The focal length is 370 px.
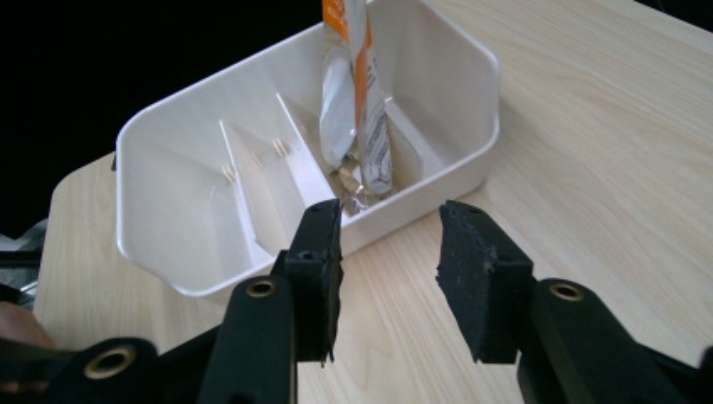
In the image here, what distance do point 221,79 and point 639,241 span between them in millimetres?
296

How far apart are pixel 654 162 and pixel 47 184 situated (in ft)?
4.597

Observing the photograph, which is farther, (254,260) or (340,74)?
(254,260)

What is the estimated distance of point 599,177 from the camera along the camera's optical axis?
0.246 m

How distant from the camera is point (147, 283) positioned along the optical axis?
0.293 meters

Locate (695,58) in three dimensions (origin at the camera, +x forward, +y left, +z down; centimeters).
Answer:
(28.1, -26.3, -11.2)

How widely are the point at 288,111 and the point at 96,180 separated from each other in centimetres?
25.6

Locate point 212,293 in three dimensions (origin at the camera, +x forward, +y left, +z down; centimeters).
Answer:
(21.3, 8.3, 5.3)

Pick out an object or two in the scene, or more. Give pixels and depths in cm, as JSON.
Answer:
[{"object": "tray", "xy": [160, 143], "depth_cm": 27.9}]

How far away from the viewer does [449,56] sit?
0.244 metres

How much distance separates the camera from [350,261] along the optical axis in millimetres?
258

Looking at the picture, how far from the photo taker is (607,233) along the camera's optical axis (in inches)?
8.80

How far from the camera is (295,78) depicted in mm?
287

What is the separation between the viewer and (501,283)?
0.239ft

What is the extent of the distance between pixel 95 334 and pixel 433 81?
1.073 feet

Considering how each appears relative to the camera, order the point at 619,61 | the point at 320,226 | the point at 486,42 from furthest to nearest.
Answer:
the point at 486,42, the point at 619,61, the point at 320,226

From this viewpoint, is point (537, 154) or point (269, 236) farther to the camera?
point (537, 154)

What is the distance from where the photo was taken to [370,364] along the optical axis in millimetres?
216
